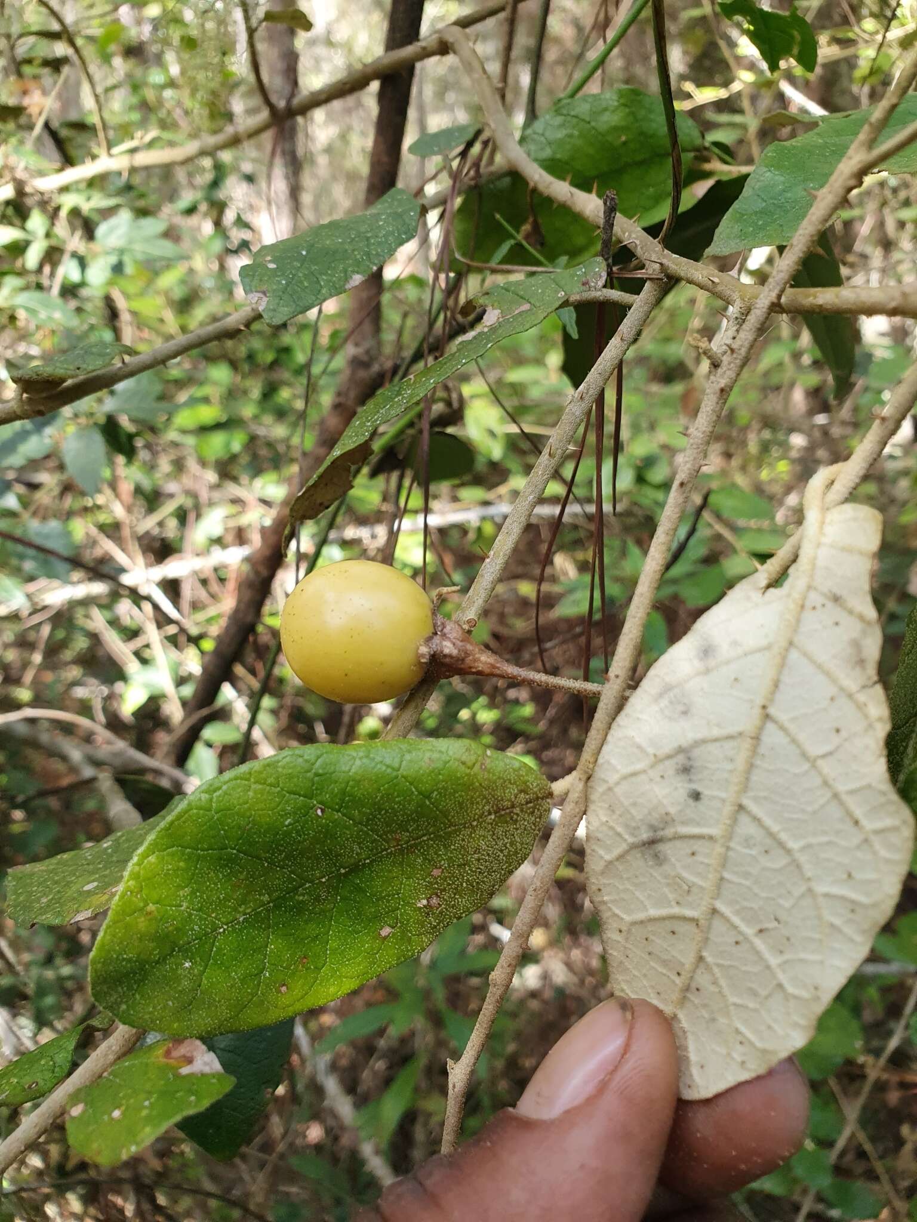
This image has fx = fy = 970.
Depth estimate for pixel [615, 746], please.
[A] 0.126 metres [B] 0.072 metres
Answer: A
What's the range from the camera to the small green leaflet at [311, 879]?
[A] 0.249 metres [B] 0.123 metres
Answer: B
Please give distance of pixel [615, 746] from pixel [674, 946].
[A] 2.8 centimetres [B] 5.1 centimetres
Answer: A
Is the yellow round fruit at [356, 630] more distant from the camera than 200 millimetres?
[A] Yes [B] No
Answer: B
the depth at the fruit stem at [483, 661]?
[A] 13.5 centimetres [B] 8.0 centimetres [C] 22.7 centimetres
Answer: A
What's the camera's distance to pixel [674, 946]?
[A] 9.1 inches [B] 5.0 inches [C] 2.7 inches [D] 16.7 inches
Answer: B
